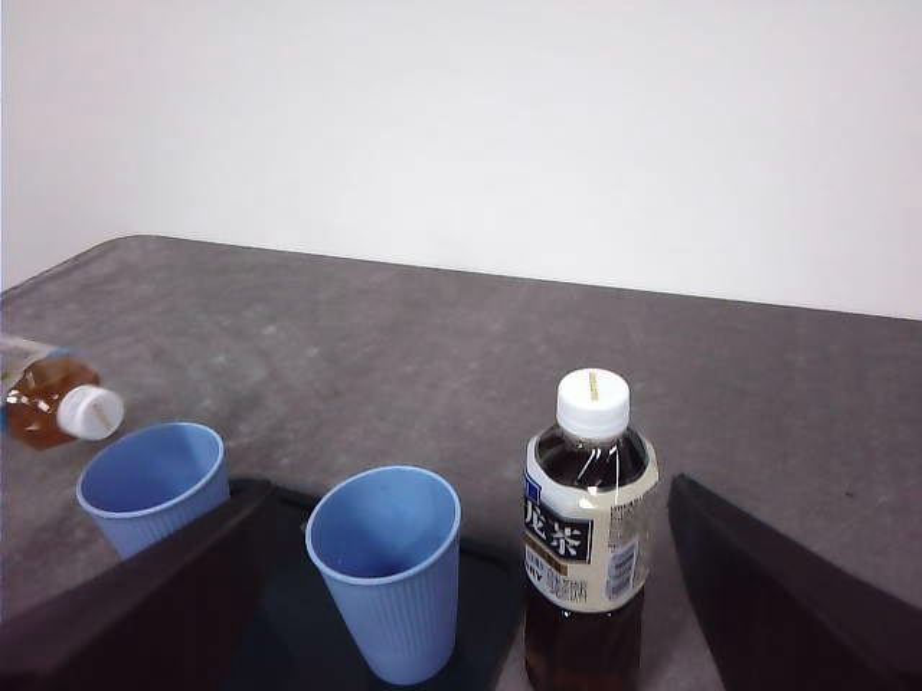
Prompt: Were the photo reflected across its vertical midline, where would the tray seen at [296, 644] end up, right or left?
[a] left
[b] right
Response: [b] right

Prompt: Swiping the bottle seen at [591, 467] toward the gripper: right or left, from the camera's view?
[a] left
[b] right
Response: [a] left

